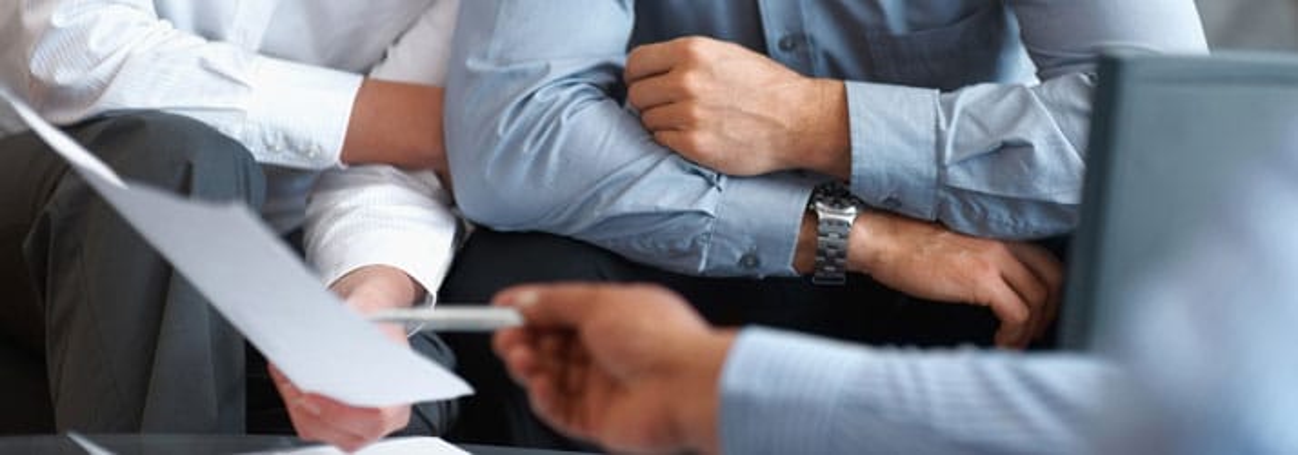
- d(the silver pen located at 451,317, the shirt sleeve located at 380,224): 1.6ft
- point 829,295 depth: 5.9ft
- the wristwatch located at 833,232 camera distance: 5.6ft
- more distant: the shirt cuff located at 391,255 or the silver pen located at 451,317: The shirt cuff
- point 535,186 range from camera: 5.6ft
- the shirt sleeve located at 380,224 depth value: 5.7ft
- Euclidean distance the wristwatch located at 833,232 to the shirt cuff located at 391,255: 0.8ft
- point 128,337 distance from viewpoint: 5.2ft
